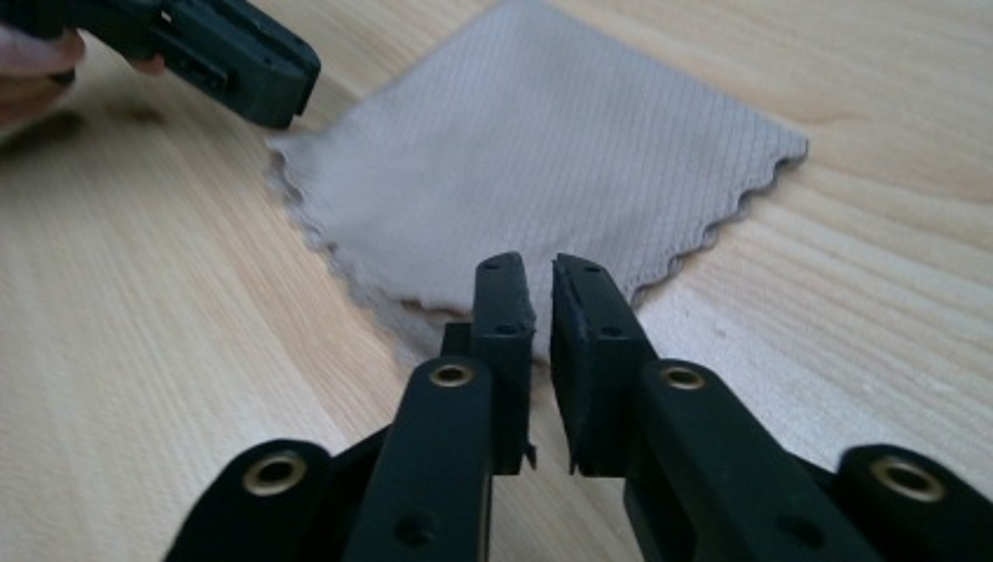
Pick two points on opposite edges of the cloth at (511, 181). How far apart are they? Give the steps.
Real size: about 13.3 cm
Endpoints: (351, 286), (676, 73)
Size in pixels = sqrt((676 - 351)^2 + (286 - 73)^2) = 389 px
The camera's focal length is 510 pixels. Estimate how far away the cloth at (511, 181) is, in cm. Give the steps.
Depth = focal length * real size / size in pixels = 510 * 13.3 / 389 = 17.4 cm
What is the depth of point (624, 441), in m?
0.07
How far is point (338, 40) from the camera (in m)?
0.23
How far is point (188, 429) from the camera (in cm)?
13.4
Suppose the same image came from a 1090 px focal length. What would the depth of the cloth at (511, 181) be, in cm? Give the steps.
Depth = focal length * real size / size in pixels = 1090 * 13.3 / 389 = 37.3 cm
